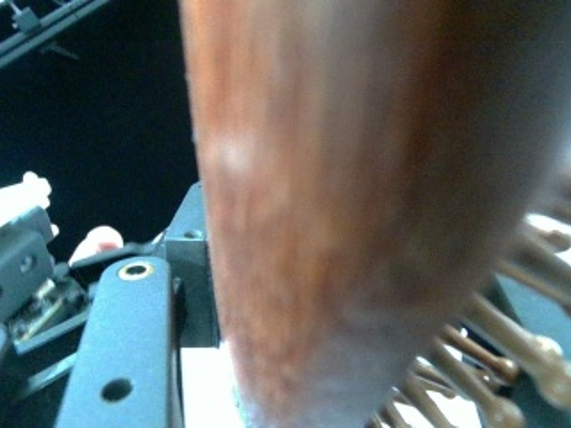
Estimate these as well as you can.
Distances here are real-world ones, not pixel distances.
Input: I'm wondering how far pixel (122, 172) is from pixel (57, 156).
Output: The distance is about 18.5 centimetres.
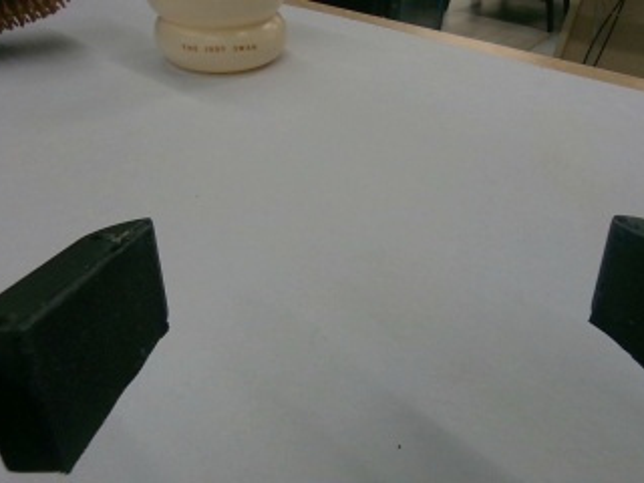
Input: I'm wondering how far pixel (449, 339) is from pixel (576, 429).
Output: The distance is about 4.6 centimetres.
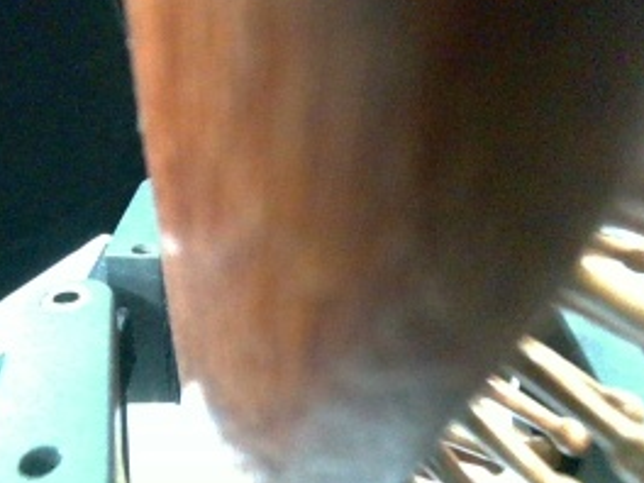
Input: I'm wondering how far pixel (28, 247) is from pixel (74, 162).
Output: The distance is about 22.3 centimetres.
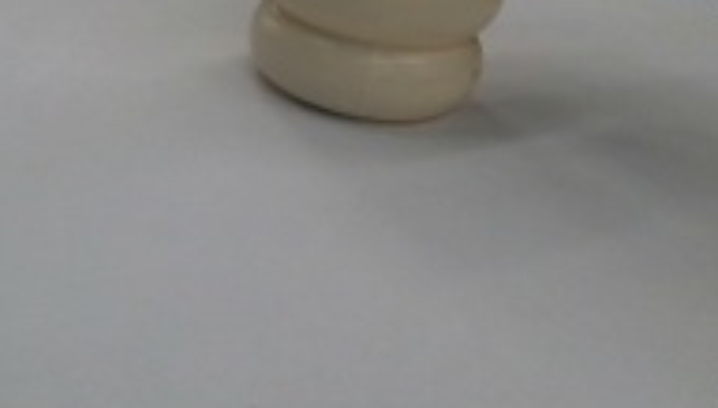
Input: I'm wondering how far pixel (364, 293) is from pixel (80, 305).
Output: The distance is about 8.5 centimetres.
